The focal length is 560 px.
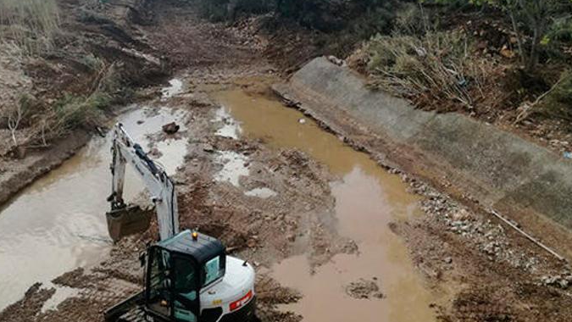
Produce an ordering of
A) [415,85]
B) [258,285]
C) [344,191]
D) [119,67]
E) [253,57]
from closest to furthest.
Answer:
[258,285]
[344,191]
[415,85]
[119,67]
[253,57]

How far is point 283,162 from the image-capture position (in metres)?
17.8

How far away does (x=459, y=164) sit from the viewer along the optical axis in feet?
54.5

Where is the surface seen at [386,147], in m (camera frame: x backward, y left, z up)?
(-18.84, -3.37, 0.47)

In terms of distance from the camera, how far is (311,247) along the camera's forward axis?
1338cm

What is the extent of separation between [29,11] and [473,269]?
23.2m

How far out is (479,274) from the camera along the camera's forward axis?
1233cm

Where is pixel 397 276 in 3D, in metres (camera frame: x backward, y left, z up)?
(-12.42, -2.44, -2.53)

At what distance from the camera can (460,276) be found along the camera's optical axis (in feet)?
40.3

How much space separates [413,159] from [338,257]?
597cm

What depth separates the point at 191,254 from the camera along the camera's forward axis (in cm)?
847

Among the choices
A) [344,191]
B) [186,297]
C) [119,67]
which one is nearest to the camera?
[186,297]

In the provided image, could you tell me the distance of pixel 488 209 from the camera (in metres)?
14.8

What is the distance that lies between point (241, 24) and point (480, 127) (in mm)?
20230

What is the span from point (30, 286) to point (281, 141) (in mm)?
10302

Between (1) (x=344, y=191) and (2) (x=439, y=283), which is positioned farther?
(1) (x=344, y=191)

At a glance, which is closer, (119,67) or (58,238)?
(58,238)

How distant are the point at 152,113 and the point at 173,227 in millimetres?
13004

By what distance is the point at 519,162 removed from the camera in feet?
49.9

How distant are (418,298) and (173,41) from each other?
77.3 feet

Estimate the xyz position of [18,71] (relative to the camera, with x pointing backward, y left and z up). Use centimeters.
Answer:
(-2084, 1016, 339)

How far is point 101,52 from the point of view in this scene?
2536 centimetres

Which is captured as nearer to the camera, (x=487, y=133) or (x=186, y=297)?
(x=186, y=297)
